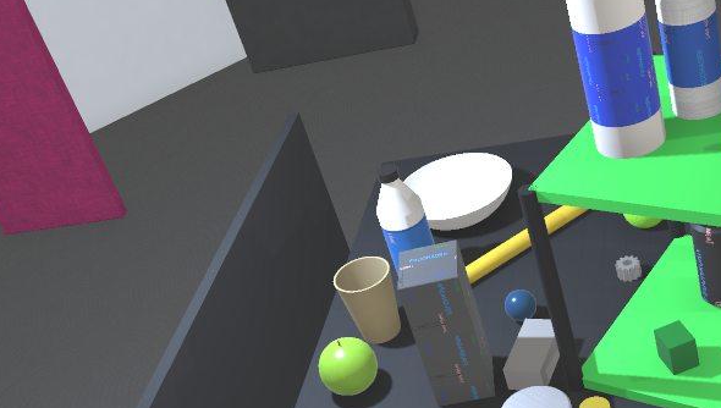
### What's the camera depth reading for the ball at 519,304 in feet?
4.7 feet

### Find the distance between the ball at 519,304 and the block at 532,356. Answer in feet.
0.3 feet

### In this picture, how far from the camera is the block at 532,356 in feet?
4.4 feet

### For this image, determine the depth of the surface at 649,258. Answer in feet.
4.9 feet

